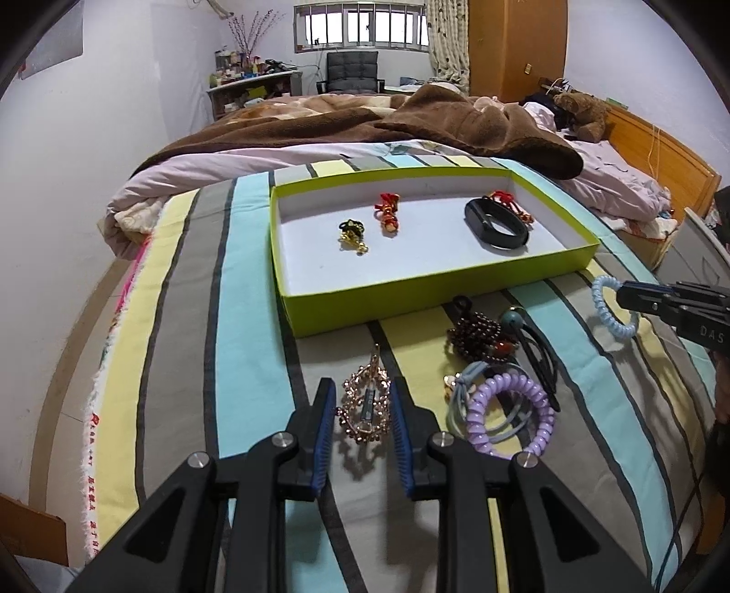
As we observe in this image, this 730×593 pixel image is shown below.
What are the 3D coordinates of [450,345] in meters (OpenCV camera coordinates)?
(0.053, 0.019, 0.159)

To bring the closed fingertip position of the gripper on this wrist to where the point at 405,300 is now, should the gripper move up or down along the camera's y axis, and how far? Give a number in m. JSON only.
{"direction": "up", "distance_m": 0.042}

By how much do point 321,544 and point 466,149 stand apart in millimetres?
673

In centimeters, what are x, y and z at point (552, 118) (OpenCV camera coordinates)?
(81.5, -83.1, 76.1)

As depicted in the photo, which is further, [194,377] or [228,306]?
[228,306]

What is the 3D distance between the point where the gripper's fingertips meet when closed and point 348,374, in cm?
1.8

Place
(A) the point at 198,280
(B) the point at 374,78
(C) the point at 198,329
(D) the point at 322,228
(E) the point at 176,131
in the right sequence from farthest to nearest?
1. (B) the point at 374,78
2. (E) the point at 176,131
3. (D) the point at 322,228
4. (A) the point at 198,280
5. (C) the point at 198,329

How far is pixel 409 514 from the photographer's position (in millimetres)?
99

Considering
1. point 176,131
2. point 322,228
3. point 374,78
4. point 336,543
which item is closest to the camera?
point 336,543

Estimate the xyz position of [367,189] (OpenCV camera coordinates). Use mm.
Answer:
(6, -121, 256)

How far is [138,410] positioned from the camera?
12.2cm

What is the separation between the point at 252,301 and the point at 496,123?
69.5cm

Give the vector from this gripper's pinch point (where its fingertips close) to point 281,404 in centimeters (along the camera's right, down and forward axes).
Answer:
(-4.0, 1.2, 0.4)

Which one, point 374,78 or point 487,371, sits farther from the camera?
point 374,78

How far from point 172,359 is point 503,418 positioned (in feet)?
0.651

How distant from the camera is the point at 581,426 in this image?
0.117 m

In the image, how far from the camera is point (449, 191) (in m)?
0.278

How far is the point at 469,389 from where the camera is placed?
0.425ft

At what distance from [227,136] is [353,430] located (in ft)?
2.315

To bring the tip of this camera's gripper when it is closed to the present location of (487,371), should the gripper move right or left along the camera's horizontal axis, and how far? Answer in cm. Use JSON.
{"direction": "right", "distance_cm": 7.0}

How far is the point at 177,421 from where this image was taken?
0.122 meters

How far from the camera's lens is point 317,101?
0.927m

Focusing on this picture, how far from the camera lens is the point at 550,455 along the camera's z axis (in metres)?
0.110

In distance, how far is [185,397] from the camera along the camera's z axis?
13.3 cm

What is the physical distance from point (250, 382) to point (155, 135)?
186.1 centimetres

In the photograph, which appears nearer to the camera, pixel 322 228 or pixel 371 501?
pixel 371 501

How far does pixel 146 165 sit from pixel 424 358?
29.06 inches
